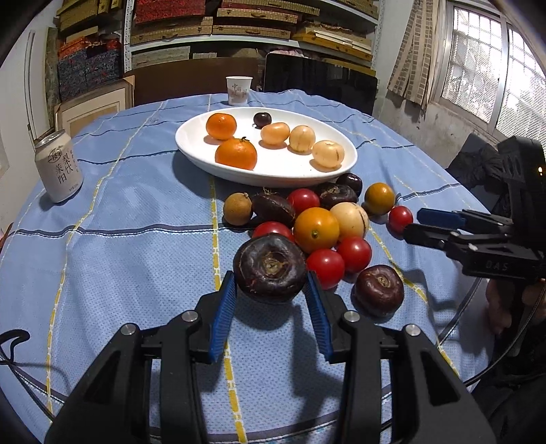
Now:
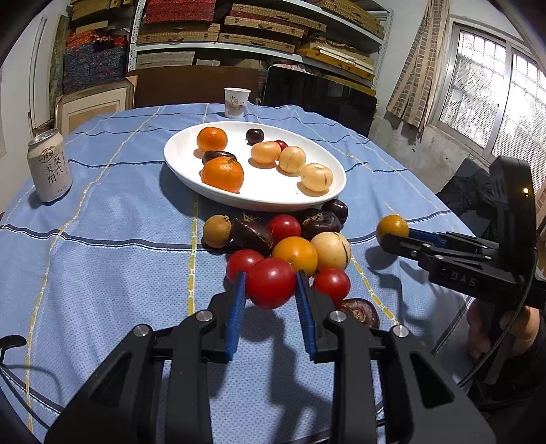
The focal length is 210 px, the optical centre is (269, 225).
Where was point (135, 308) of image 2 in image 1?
[161, 291]
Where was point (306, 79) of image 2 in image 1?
[305, 64]
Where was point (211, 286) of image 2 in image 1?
hidden
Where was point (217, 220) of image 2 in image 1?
[237, 197]
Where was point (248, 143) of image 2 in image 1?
[256, 127]
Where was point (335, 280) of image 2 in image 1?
[357, 248]
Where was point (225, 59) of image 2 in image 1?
[222, 51]
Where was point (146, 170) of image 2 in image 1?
[157, 160]
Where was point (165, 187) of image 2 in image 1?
[179, 174]
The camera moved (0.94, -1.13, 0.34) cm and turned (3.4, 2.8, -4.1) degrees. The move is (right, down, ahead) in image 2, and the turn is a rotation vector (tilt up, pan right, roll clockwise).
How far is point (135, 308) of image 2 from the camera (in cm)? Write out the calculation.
Same point in image 1: (161, 291)
Lens distortion: too large to triangulate
Depth ≈ 12.1 cm
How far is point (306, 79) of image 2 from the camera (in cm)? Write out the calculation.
Same point in image 1: (305, 64)
Lens distortion: too large to triangulate
Depth ≈ 117.3 cm
